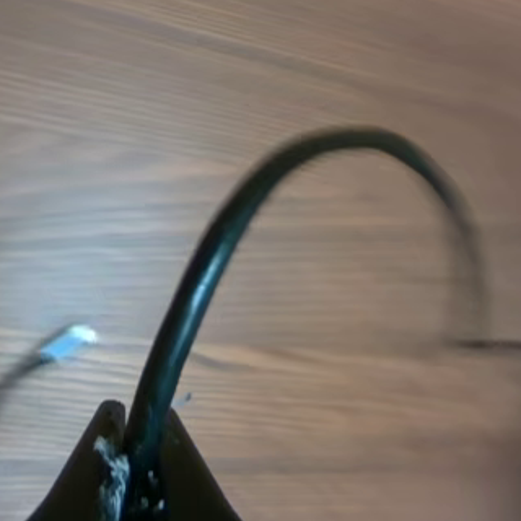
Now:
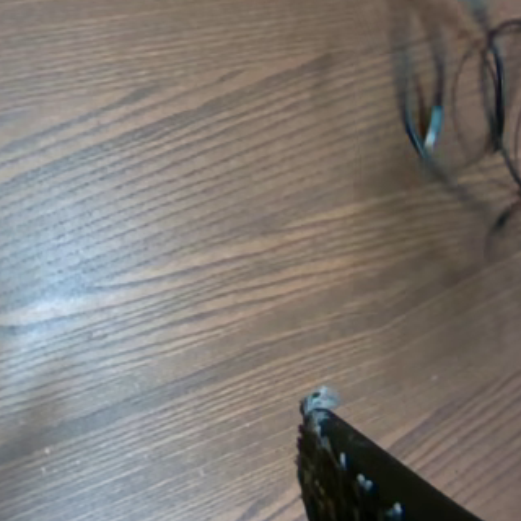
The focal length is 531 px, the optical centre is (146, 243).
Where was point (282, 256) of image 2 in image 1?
[427, 384]
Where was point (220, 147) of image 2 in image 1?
[409, 269]
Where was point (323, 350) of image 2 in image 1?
[433, 481]
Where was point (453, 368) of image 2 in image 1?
out of view
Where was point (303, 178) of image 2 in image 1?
[464, 322]
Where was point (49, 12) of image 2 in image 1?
[317, 100]
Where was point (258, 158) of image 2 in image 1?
[434, 291]
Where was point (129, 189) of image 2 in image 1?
[330, 276]
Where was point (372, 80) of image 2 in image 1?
out of view
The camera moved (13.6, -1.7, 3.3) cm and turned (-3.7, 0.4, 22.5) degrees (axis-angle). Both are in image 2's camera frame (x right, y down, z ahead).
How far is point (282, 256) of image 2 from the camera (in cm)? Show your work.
Same point in image 1: (427, 384)
Lens distortion: small
Corrected for the turn = (427, 384) rotated by (3.7, -0.4, -22.5) degrees = (446, 233)
Parallax in x = 446 - 282 = 164 px
Pixels from centre = 446 - 146 = 300 px
Depth = (focal length * move right - pixels from centre * move ahead) / parallax = (531 * 13.6 - 300 * 3.3) / 164 = (7221.6 - 990) / 164 = 6231.6 / 164 = 38.0 cm
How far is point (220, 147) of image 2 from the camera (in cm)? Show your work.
Same point in image 1: (409, 269)
Lens distortion: small
Corrected for the turn = (409, 269) rotated by (3.7, -0.4, -22.5) degrees = (389, 133)
Parallax in x = 389 - 220 = 169 px
Pixels from centre = 389 - 146 = 243 px
Depth = (focal length * move right - pixels from centre * move ahead) / parallax = (531 * 13.6 - 243 * 3.3) / 169 = (7221.6 - 801.9) / 169 = 6419.7 / 169 = 38.0 cm
